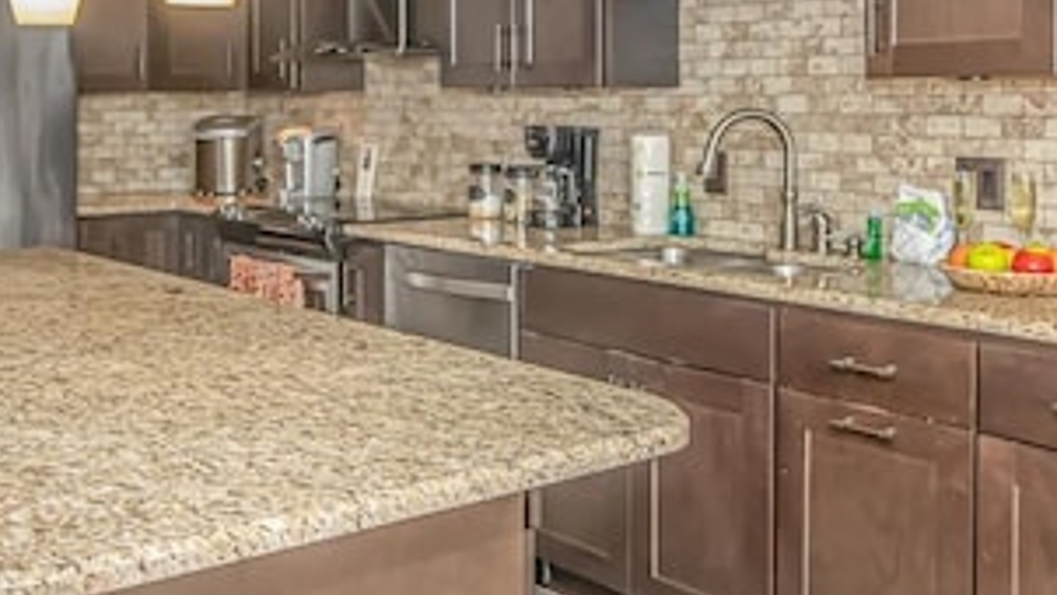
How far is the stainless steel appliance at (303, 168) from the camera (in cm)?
530.9
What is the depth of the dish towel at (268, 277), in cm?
462.7
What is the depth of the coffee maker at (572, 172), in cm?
437.9
